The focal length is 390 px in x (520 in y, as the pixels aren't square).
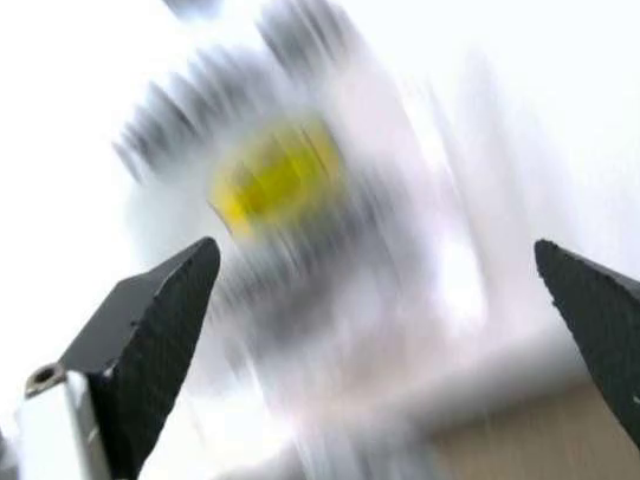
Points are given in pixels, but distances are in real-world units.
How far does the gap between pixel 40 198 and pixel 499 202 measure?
1.760 feet

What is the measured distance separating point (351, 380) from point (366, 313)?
0.368ft

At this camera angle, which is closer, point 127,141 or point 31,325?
point 127,141

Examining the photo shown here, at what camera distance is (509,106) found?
384 millimetres

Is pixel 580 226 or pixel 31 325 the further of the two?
pixel 31 325

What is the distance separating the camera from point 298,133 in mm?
377

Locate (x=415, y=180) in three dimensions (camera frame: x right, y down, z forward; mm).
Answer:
(92, -43, 363)

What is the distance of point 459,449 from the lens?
522mm

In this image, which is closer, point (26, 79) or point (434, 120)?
point (434, 120)

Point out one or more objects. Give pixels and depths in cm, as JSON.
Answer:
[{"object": "blurred bag", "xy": [267, 185], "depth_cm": 38.6}]

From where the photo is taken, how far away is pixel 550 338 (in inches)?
18.26

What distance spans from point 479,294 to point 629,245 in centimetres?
20.0

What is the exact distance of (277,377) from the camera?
439mm

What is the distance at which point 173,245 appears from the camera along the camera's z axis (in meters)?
0.389

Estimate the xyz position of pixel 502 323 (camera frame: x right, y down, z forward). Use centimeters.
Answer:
(22.6, 7.7, 46.4)

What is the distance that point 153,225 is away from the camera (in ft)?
1.255

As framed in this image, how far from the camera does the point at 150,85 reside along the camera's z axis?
14.01 inches
